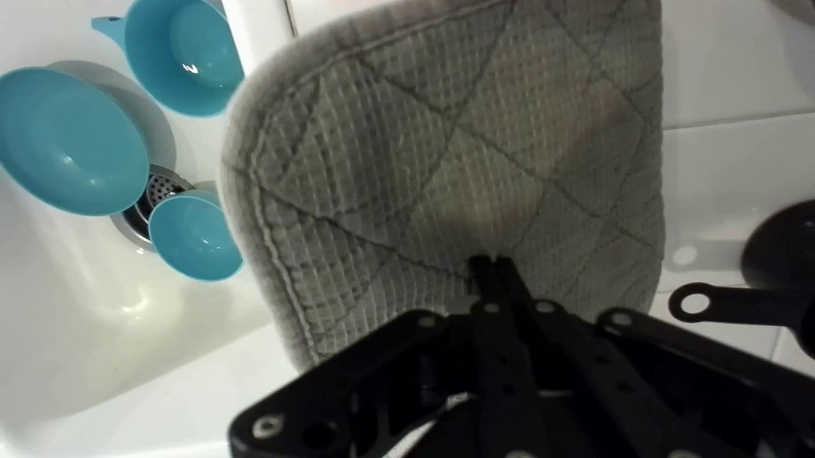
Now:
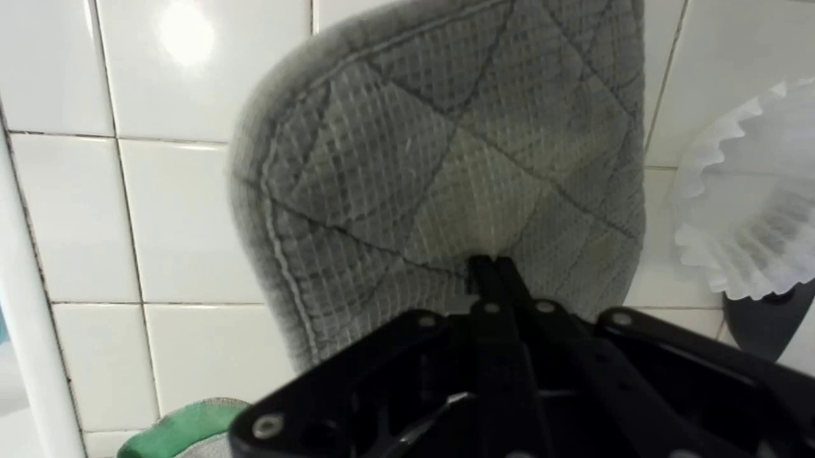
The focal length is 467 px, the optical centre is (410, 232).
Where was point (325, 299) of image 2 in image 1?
moved
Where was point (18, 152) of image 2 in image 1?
out of view
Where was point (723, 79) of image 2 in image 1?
out of view
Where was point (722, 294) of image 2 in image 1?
out of view
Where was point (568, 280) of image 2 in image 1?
moved
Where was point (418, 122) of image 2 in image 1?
moved
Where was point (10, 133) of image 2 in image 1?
out of view
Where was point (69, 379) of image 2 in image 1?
hidden
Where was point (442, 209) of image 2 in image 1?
moved
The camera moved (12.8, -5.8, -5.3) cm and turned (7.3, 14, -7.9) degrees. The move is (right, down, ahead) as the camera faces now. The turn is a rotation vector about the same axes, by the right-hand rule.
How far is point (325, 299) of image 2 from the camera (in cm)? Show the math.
Same point in image 1: it moved, so can't triangulate
Estimated depth ≈ 14.8 cm
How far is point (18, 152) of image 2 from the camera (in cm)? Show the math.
Same point in image 1: out of view, so can't triangulate
Estimated depth ≈ 26.7 cm
